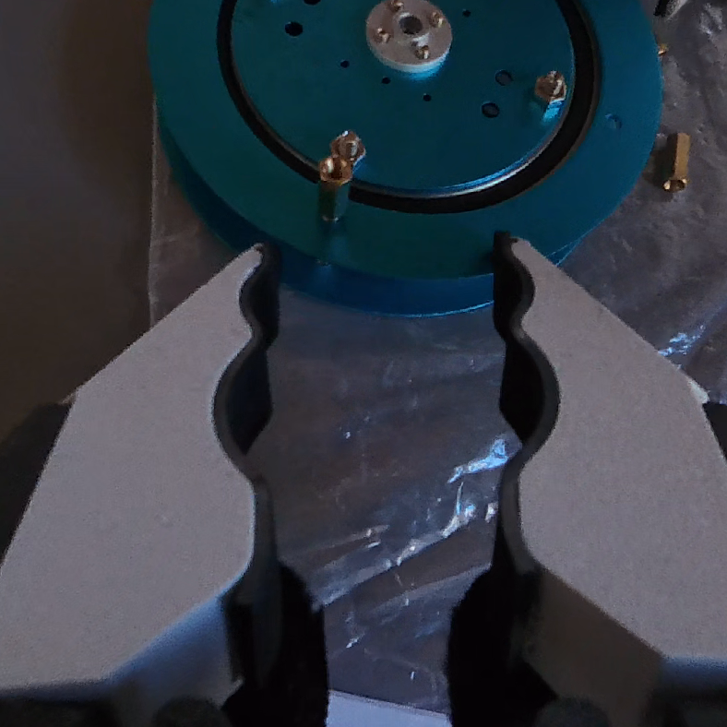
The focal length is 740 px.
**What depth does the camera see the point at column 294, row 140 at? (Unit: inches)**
6.2 inches

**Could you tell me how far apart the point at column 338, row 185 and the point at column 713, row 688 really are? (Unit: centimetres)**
11.0 centimetres

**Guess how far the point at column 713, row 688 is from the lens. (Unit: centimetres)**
6.4 centimetres

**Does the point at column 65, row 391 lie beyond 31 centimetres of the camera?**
no

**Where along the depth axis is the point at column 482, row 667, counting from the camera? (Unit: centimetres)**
15.5 centimetres

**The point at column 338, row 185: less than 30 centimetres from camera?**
yes

